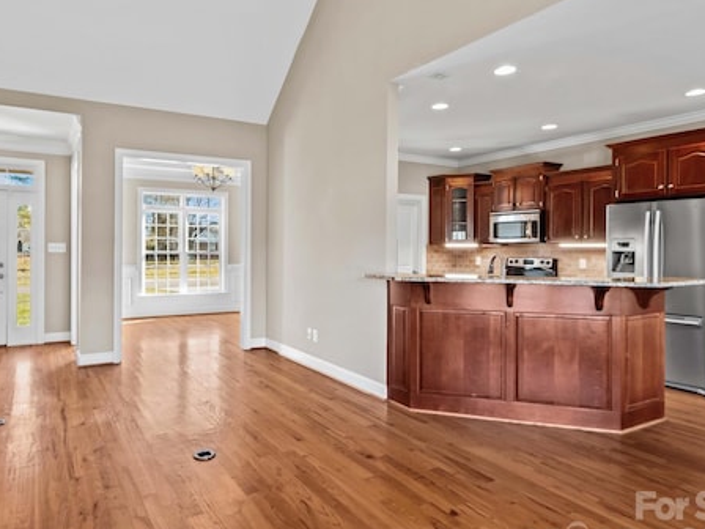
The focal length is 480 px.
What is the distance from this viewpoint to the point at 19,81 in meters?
4.36

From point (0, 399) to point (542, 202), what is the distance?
6522mm

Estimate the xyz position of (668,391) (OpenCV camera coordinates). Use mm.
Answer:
(2910, 1175, 4924)

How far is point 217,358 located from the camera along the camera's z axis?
5507mm

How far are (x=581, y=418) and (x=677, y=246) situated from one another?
227 cm

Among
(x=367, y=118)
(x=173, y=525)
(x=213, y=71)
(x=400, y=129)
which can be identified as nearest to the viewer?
(x=173, y=525)

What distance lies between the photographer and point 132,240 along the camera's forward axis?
27.1ft

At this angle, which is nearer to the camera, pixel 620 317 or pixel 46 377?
pixel 620 317

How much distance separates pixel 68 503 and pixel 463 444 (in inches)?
93.7

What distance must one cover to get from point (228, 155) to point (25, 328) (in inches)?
139

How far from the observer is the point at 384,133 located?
4141mm

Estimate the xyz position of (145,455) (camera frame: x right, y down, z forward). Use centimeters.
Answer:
(-130, 120, 289)

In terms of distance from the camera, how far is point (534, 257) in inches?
281

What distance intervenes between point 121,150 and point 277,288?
2.44 meters

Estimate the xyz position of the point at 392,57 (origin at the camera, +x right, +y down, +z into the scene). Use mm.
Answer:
(322, -1747, 4040)

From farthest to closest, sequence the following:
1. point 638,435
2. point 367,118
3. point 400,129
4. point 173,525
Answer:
point 400,129
point 367,118
point 638,435
point 173,525

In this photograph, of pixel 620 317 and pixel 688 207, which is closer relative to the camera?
pixel 620 317

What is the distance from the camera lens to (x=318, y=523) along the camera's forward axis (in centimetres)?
229

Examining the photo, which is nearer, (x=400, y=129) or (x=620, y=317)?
(x=620, y=317)

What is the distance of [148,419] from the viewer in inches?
138

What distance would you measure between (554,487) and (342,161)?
3.16 metres

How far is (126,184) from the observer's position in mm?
8141

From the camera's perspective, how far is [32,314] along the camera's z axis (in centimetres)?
588
